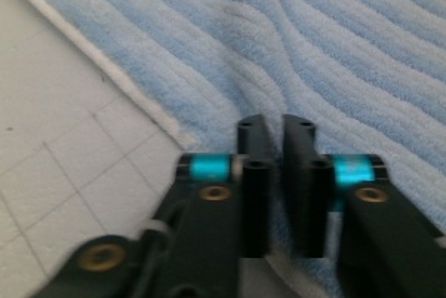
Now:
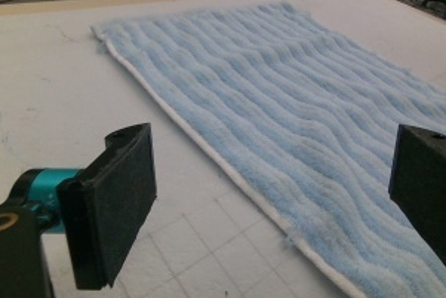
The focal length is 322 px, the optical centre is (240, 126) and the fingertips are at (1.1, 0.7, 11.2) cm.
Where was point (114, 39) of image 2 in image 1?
out of view
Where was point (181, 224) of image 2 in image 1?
[40, 158]
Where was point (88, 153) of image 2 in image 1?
out of view
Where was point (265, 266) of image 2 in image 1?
[153, 199]
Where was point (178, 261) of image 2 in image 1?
[29, 211]
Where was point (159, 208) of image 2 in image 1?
[12, 140]
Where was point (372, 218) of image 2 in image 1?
[305, 114]
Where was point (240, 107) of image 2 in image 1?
out of view
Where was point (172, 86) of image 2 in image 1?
out of view
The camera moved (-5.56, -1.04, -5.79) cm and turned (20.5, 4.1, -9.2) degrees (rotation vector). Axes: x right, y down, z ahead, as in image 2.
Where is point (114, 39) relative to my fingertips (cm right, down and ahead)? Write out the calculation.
Match in image 1: out of view, so can't triangulate
Estimated depth ≈ 28.9 cm
Right of the camera = (x - centre x) × depth / focal length = (114 - 240) × 28.9 / 322 = -11.3 cm
Down from the camera = (y - centre y) × depth / focal length = (39 - 126) × 28.9 / 322 = -7.8 cm
Offset = (right, down, depth) - fingertips = (-11.3, -7.8, 28.9) - (1.1, 0.7, 11.2) = (-12.4, -8.5, 17.7) cm
Would the fingertips close on that exact spot? no
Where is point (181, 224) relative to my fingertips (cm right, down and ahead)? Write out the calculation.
Match in image 1: (40, 158)
Lens distortion: small
With the camera's turn undone = (40, 158) rotated by (-20.5, -4.1, 9.2) degrees = (-27, 248)
Disparity in x = -27 - 181 = -208 px
Pixels from centre = -27 - 240 = -267 px
Depth = (focal length × move right - pixels from centre × move ahead) / disparity = (322 × (-5.56) - (-267) × (-5.79)) / (-208) = (-1790.32 - 1545.93) / (-208) = -3336.25 / (-208) = 16.0 cm
Right of the camera = (x - centre x) × depth / focal length = (181 - 240) × 16.0 / 322 = -2.9 cm
Down from the camera = (y - centre y) × depth / focal length = (224 - 126) × 16.0 / 322 = 4.9 cm
Offset = (right, down, depth) - fingertips = (-2.9, 4.9, 16.0) - (1.1, 0.7, 11.2) = (-4.0, 4.2, 4.8) cm
Would the fingertips close on that exact spot? no
